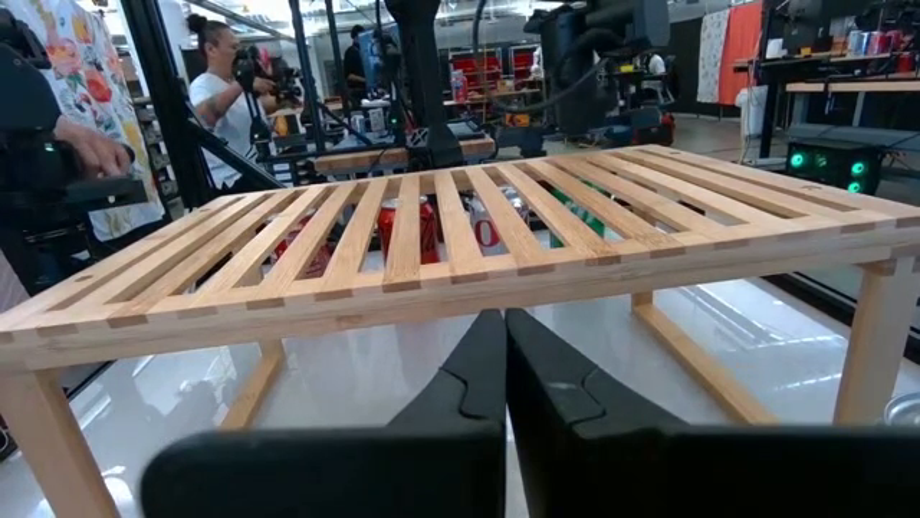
**Left or right: where is the can near (902, 410) relative to the jaws?**
right

**The can near (902, 410): how far in front of the fingers, along the direction the hand points? Measure in cm.**
15.7cm

